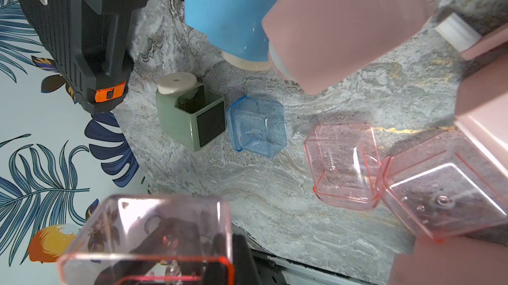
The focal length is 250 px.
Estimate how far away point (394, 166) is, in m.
0.18
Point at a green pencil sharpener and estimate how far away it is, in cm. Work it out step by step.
Pixel: (178, 101)
Endpoints: (157, 89), (220, 133)
Span in pixels = sqrt((220 - 157)**2 + (133 - 89)**2) = 77 px
Actual span ~ 9.0 cm
Depth = focal length * actual span / span in pixels = 250 * 9.0 / 77 = 29.2 cm
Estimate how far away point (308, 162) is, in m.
0.26
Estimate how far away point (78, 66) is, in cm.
39.6
